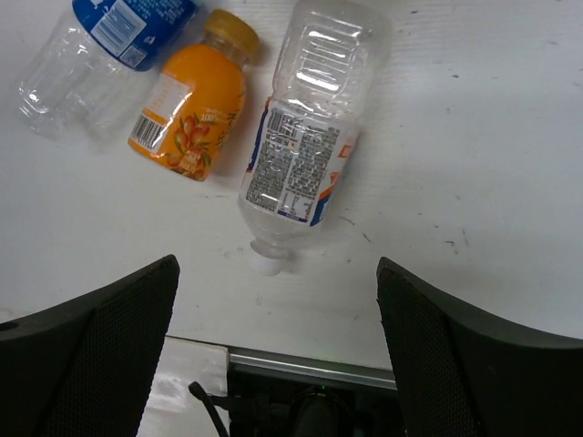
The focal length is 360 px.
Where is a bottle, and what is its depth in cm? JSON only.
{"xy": [332, 55], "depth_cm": 21.9}
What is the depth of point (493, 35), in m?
0.245
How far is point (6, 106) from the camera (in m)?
0.352
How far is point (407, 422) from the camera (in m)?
0.108
